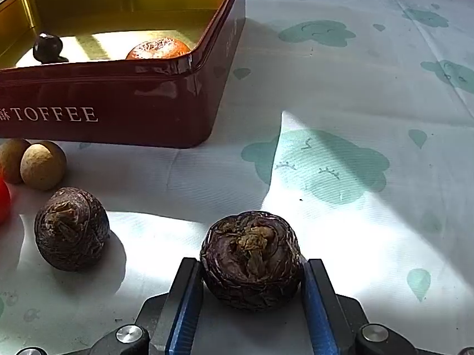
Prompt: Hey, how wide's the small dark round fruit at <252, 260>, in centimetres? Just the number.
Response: 3.3

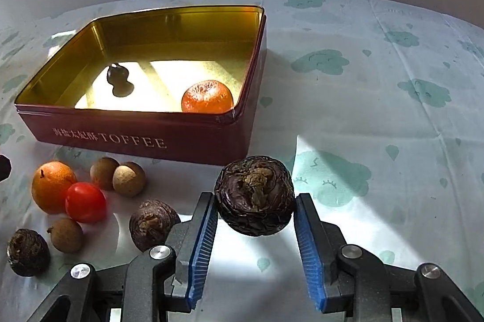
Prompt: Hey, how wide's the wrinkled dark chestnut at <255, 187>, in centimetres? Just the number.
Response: 3.1

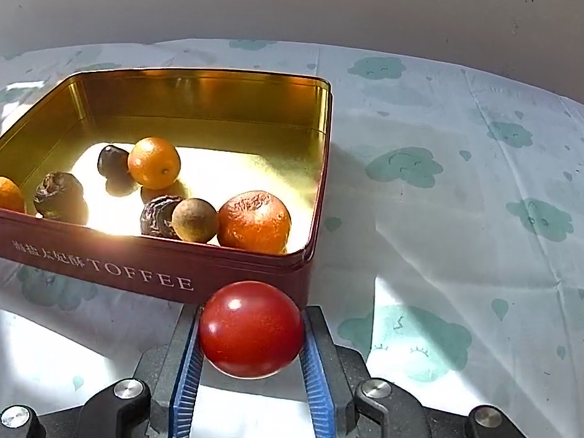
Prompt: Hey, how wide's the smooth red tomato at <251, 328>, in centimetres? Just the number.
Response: 2.9

